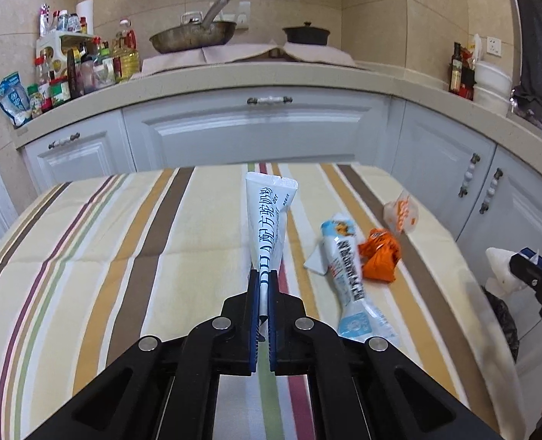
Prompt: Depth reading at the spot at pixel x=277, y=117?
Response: 0.600 m.

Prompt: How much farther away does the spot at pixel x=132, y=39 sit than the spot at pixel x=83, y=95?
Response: 0.098 m.

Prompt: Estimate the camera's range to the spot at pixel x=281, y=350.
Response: 0.070 m.

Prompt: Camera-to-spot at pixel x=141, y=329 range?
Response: 0.161 m.

